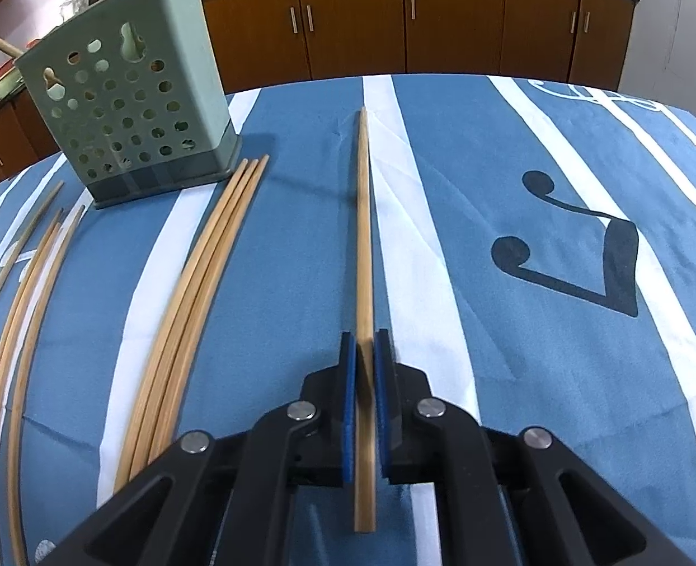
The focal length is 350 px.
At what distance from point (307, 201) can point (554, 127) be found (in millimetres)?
210

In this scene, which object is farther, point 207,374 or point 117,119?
point 117,119

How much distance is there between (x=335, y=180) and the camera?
196 millimetres

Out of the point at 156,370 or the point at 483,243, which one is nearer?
the point at 156,370

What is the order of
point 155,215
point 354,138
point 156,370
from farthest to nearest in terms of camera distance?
point 354,138
point 155,215
point 156,370

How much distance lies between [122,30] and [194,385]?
18.4cm

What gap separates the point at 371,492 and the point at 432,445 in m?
0.04

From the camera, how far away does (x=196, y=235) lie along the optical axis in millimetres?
181

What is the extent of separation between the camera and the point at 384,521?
93 mm

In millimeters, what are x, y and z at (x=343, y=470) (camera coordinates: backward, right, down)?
(-68, -1, 42)

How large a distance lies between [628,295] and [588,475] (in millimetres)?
122

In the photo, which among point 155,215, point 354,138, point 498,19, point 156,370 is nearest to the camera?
point 156,370

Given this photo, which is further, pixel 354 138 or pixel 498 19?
pixel 498 19

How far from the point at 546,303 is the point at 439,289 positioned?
0.05m

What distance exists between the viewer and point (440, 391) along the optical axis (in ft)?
0.39

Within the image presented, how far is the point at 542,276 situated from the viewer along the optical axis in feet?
0.47

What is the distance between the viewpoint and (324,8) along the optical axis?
0.93 m

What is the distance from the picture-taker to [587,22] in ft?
2.89

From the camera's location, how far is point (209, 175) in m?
0.21

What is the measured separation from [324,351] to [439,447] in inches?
2.82

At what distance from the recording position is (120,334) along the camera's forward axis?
0.479 feet

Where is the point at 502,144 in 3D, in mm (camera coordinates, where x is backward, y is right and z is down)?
(-209, 108, -96)

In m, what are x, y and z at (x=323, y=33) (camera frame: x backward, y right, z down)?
(-1.010, -0.100, -0.901)
